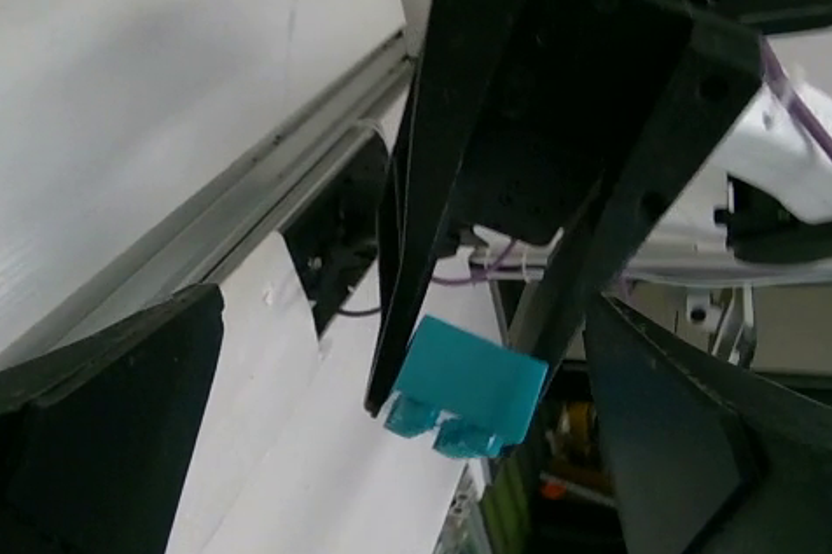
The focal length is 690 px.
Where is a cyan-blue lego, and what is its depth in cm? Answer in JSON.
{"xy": [467, 387], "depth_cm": 16.1}
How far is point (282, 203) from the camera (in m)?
0.586
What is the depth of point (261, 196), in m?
0.566
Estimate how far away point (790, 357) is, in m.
2.985
